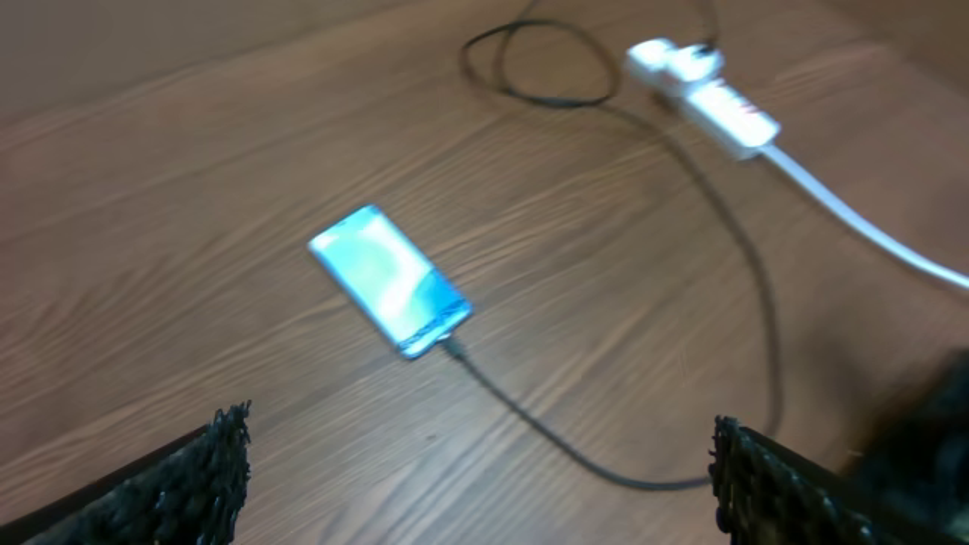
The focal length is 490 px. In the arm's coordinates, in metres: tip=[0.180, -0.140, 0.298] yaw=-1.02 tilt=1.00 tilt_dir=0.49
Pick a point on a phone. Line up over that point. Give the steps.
Phone: at (374, 262)
Where the gripper would land: (440, 537)
Gap right in the picture ≈ -0.075 m
Gap up in the picture ≈ 0.228 m
Picture right, in the arm's axes = (cos(yaw), sin(yaw)) = (cos(-1.02), sin(-1.02)) = (0.523, -0.852)
Picture up, in the arm's axes = (-sin(yaw), cos(yaw)) = (0.852, 0.523)
Move = gap right * picture right + gap up * picture up = -0.075 * (0.523, -0.852) + 0.228 * (0.852, 0.523) = (0.155, 0.183) m
New position = tip + move = (0.180, -0.140) + (0.155, 0.183) = (0.335, 0.043) m
Length of the move = sqrt(0.155^2 + 0.183^2) = 0.240 m
Lined up already (within 0.02 m)? 0.240 >= 0.02, so no
